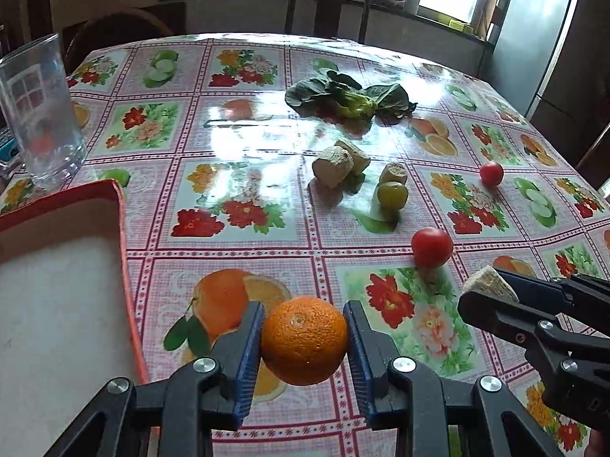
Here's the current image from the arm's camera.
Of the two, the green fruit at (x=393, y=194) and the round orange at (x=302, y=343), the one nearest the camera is the round orange.
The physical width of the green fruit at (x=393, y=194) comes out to 27 mm.
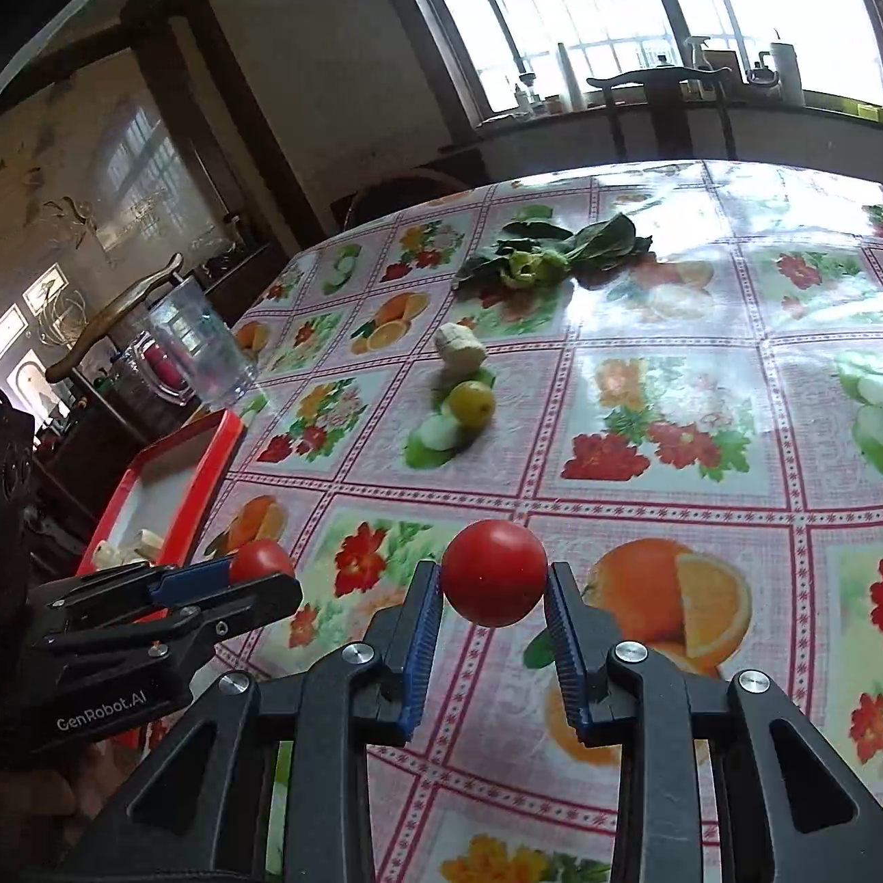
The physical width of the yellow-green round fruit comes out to 26 mm.
